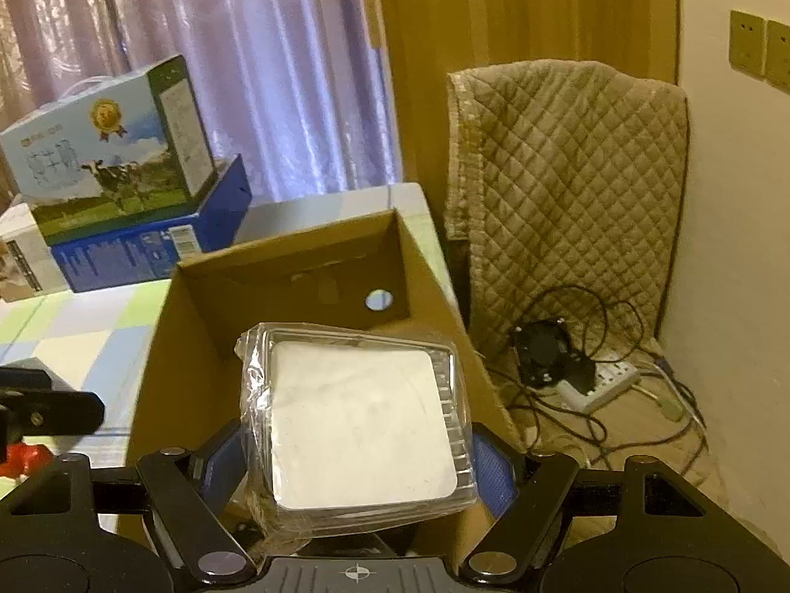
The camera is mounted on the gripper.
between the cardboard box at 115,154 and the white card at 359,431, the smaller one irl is the white card.
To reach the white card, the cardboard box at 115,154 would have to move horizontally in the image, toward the right.
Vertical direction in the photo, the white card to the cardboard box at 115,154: up.
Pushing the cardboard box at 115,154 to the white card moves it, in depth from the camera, closer
